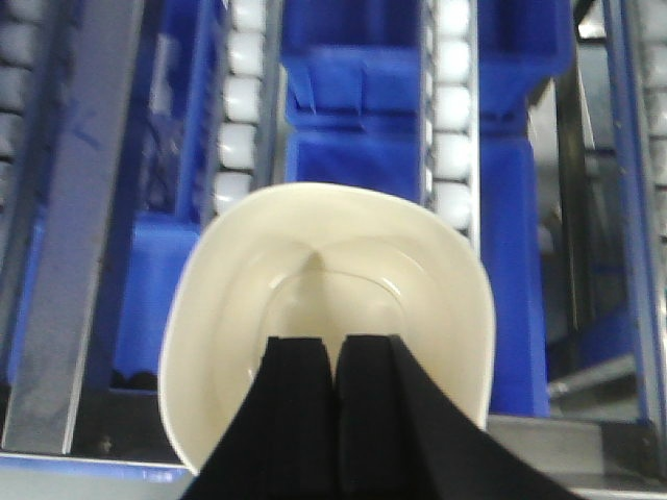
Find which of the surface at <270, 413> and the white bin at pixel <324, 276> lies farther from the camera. white bin at pixel <324, 276>
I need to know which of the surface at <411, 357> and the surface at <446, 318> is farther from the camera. surface at <446, 318>
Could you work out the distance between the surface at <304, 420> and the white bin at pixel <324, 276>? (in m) 0.191
